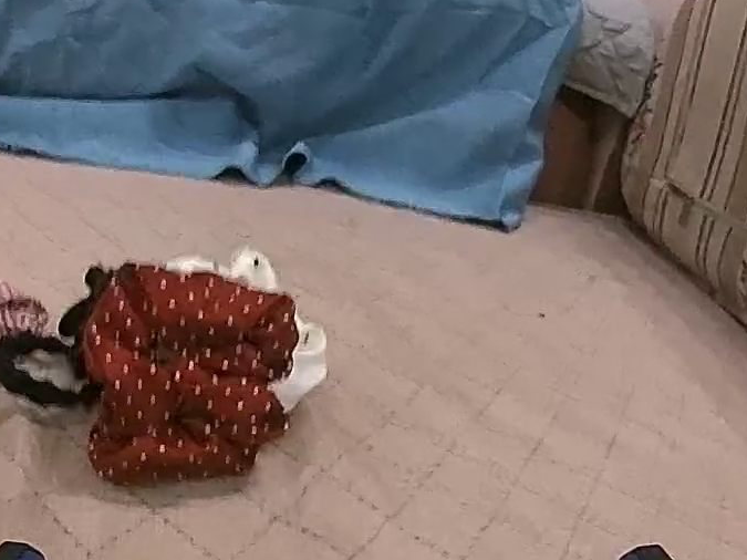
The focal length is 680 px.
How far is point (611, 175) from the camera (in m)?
0.746
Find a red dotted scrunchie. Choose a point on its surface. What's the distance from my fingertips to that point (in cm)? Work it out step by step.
Where the fingertips would meet: pixel (338, 537), depth ≈ 12.9 cm
Red dotted scrunchie: pixel (183, 380), depth ≈ 24.0 cm
Forward = object depth - fingertip depth = 24.0 - 12.9 = 11.1 cm
Right of the fingertips ≈ -5.5 cm
Down from the fingertips ≈ -2.6 cm
Total distance = √(forward² + right² + down²) = √(11.1² + (-5.5)² + (-2.6)²) = 12.7 cm
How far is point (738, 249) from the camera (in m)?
0.538
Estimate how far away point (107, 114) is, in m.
0.575
